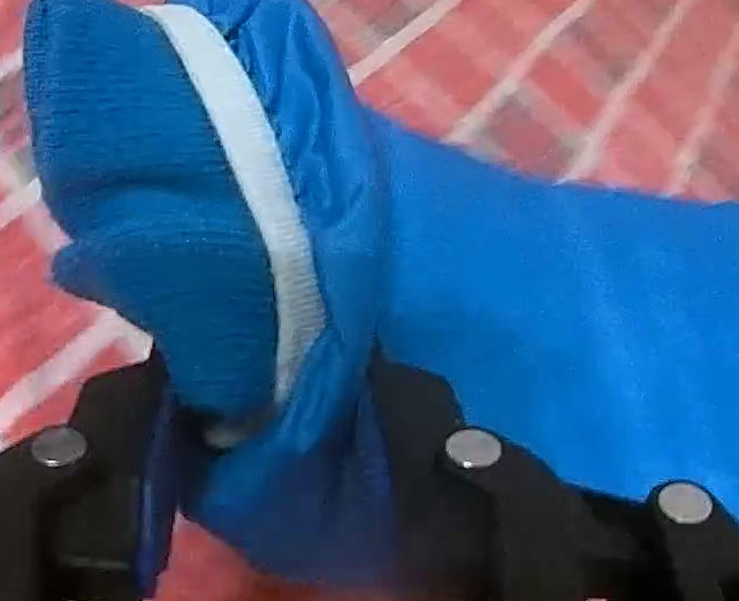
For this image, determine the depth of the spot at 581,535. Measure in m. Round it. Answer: About 0.07 metres.
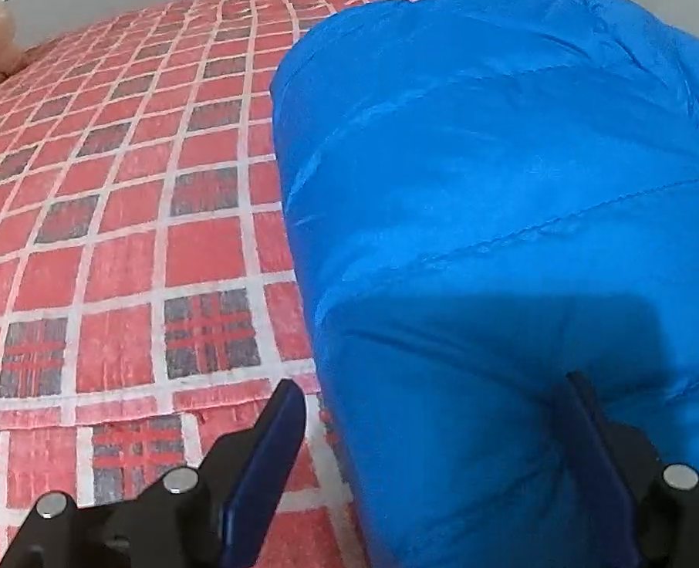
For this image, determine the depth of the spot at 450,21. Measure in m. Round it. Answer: About 0.19 metres.
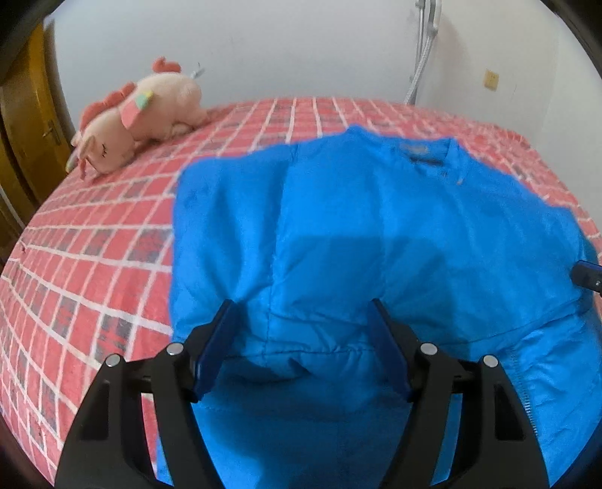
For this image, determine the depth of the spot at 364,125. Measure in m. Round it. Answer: About 0.35 metres.
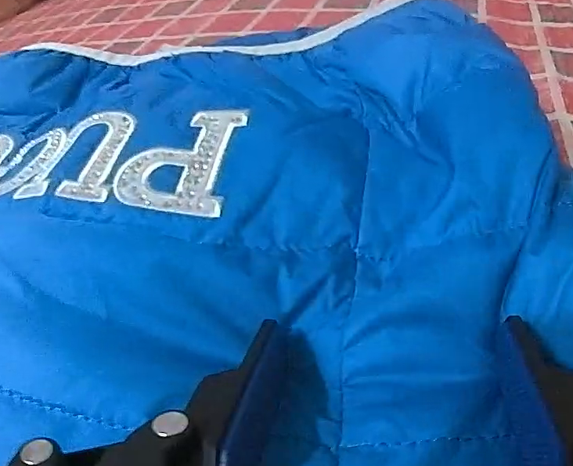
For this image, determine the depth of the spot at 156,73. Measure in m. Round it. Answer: About 0.22 metres.
